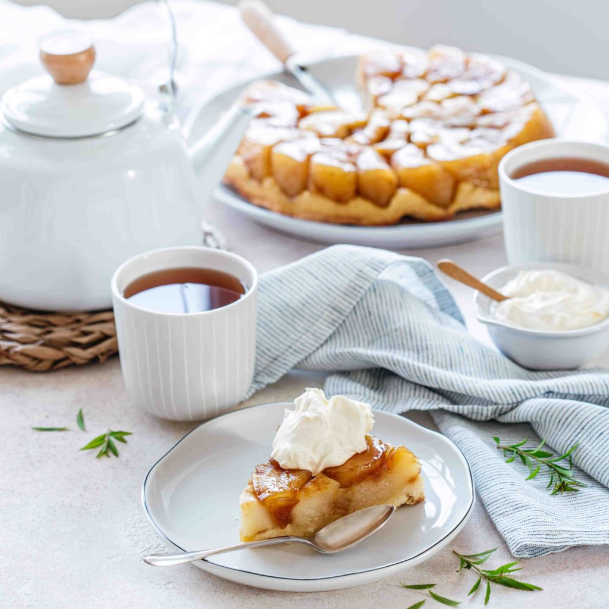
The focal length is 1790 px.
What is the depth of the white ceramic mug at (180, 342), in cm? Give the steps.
Opposite edges: (183, 247), (183, 421)
Real size ≈ 11.8 cm
Apparent size = 421 - 247 = 174 px
Distance from the camera = focal length × real size / apparent size = 1790 × 11.8 / 174 = 121.4 cm
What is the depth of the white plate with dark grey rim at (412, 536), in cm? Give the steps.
Opposite edges: (143, 482), (472, 511)
Real size ≈ 20.8 cm
Apparent size = √((472 - 143)² + (511 - 482)²) = 330 px
Distance from the camera = focal length × real size / apparent size = 1790 × 20.8 / 330 = 112.8 cm
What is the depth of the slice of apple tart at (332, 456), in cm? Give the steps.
Opposite edges: (240, 496), (424, 494)
Real size ≈ 11.5 cm
Apparent size = √((424 - 240)² + (496 - 494)²) = 184 px
Distance from the camera = focal length × real size / apparent size = 1790 × 11.5 / 184 = 111.9 cm
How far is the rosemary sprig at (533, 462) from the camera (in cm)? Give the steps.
Opposite edges: (493, 438), (584, 486)
Real size ≈ 6.8 cm
Apparent size = √((584 - 493)² + (486 - 438)²) = 103 px
Distance from the camera = focal length × real size / apparent size = 1790 × 6.8 / 103 = 118.2 cm
